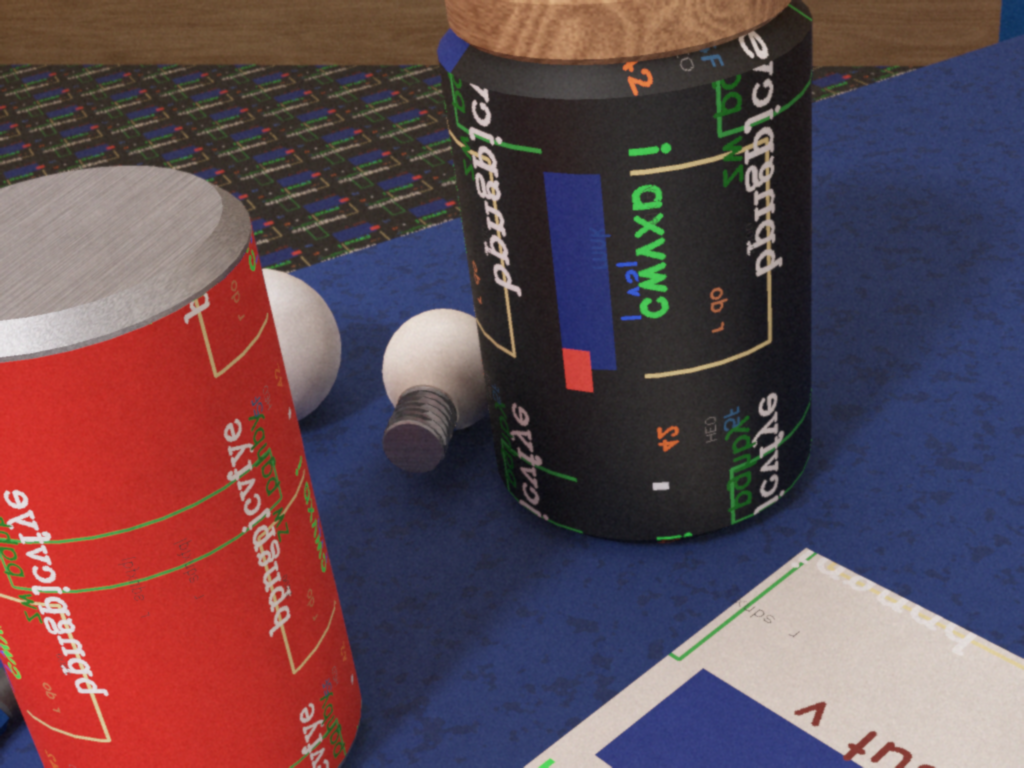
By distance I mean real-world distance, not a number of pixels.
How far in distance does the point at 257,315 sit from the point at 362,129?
2814 millimetres

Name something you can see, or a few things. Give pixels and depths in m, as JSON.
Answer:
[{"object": "bulb", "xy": [432, 387], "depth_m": 0.370}]

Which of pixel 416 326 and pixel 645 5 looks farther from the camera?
pixel 416 326

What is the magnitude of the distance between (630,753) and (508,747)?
0.026 meters

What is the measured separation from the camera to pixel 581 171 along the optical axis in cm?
28.7

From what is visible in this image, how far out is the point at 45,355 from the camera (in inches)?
8.42

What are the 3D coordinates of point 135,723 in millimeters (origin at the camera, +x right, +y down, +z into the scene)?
(-68, 61, 255)

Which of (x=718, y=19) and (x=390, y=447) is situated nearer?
(x=718, y=19)

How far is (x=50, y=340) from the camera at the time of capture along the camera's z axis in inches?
8.42

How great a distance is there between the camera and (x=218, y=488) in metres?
0.239

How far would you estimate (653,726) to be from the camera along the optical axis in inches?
11.55

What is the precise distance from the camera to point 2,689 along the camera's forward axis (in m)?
0.311

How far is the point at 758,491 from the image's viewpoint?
0.337 m

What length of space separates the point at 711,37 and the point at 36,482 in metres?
0.152

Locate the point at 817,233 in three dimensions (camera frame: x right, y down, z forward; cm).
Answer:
(10.2, -5.0, 47.1)

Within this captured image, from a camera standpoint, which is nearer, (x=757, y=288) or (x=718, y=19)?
(x=718, y=19)

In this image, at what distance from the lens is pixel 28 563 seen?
9.29 inches

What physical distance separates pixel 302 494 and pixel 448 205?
2384 mm
